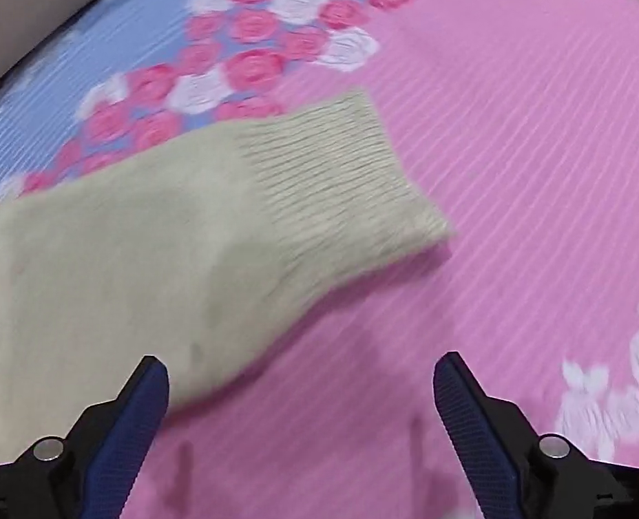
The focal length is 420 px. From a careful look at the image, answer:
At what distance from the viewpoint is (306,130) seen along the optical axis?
0.566 feet

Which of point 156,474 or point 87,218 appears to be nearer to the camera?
point 156,474

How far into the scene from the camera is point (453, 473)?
4.72 inches

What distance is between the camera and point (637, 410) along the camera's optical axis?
114 millimetres

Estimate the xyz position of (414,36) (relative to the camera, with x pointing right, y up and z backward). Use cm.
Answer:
(5.1, 11.6, -19.8)

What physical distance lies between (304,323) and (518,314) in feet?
0.25

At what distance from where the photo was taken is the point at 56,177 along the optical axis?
0.647 ft

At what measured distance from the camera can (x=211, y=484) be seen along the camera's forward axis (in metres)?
0.13

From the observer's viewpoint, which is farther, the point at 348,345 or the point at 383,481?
the point at 348,345

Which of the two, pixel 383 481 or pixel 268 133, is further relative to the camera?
pixel 268 133

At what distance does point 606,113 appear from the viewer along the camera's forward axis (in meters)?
0.16

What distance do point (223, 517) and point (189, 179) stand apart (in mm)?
129

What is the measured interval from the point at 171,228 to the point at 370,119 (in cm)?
9.4

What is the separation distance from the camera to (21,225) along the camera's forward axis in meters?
0.17

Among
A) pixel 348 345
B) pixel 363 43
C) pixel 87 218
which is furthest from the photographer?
pixel 363 43

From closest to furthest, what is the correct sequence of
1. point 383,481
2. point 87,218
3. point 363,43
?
point 383,481 → point 87,218 → point 363,43

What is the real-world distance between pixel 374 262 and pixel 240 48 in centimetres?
14.7

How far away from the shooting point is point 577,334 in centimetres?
13.0

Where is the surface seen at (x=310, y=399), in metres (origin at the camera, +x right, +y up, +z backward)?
(-0.003, -0.047, -0.137)

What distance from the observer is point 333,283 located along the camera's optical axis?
144 millimetres

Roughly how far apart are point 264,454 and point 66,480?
3.20 inches

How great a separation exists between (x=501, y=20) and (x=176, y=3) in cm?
20.3

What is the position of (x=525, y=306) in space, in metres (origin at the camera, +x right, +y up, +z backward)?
(0.073, -0.017, -0.138)
